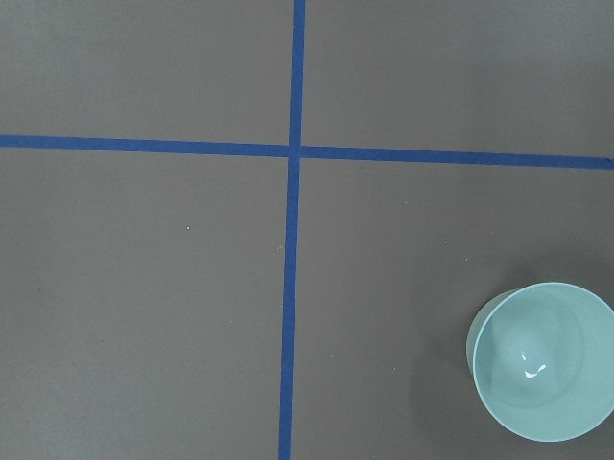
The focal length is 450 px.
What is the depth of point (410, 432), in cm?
38.2
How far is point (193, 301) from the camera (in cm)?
37.7
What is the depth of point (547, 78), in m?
0.381
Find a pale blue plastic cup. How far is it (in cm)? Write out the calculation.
Location: (540, 340)
Edge pixels: (540, 284), (540, 440)
Apparent size = 440 - 284 = 156 px
Real size ~ 12.1 cm
Depth = focal length * real size / apparent size = 450 * 12.1 / 156 = 34.9 cm
